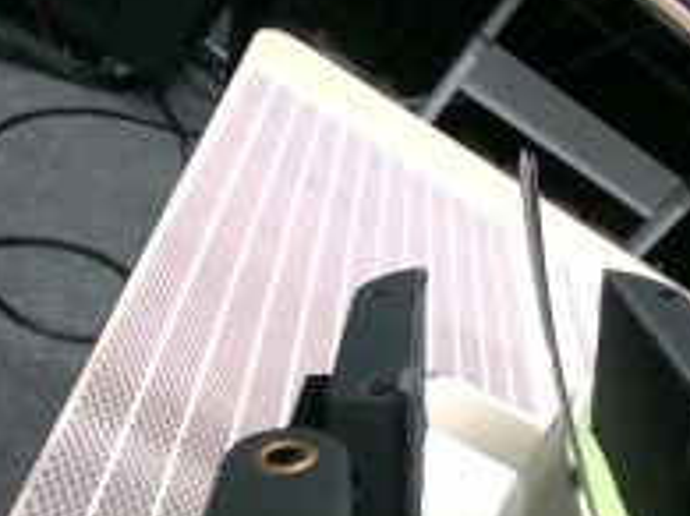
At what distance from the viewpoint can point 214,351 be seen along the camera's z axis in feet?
0.748

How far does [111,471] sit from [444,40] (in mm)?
2230

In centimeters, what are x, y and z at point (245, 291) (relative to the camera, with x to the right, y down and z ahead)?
(-3.1, 1.1, 25.6)

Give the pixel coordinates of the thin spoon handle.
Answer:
[543,284]

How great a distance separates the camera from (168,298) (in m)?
0.235

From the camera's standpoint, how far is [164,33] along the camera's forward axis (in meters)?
1.525

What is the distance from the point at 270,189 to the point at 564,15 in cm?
197.7

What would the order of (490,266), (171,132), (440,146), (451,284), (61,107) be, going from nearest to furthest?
(451,284), (490,266), (440,146), (61,107), (171,132)

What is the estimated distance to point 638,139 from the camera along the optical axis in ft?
7.250

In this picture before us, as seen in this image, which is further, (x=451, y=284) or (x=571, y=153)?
(x=571, y=153)

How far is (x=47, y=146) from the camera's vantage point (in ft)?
4.523

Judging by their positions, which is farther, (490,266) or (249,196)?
(490,266)

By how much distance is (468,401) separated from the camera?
0.241 m

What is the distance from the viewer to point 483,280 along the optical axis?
1.141 feet

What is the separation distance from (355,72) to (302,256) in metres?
2.129

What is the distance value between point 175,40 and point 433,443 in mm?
1418

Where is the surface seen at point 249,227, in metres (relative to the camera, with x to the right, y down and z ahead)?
(-0.033, -0.011, 0.282)

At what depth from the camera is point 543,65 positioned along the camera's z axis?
2.151 m
